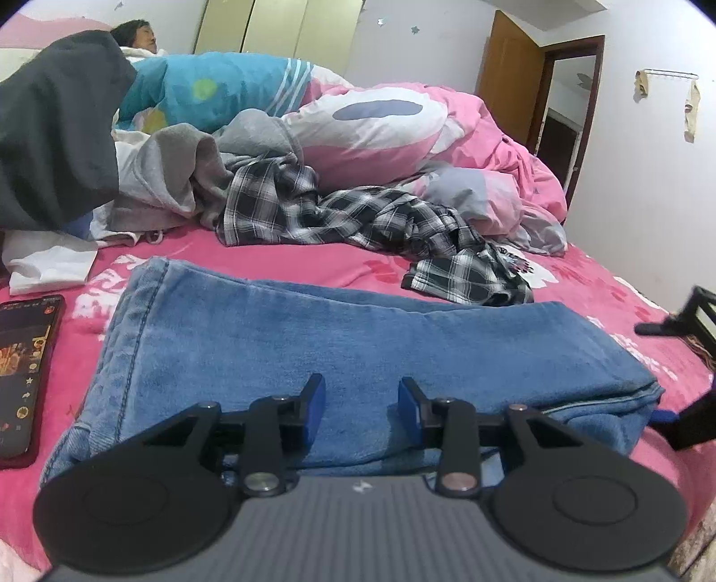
- Range to the surface at (500,132)?
- 38.6 inches
- distance from camera to the surface at (429,242)?
- 18.9 inches
- How far back from the lens is the surface at (131,343)?
- 4.9 inches
- How far does the surface at (235,244) lie from the point of view of this shot?
- 15.2 inches
- By how much does the camera's distance to the surface at (362,163) exceed its distance to the surface at (502,314)?
- 11.4 inches
- Find the distance between the surface at (168,370) and the camera.
- 5.0 inches
- Measure how far the surface at (502,314) and the surface at (168,370) are from each other.
- 10.7 inches
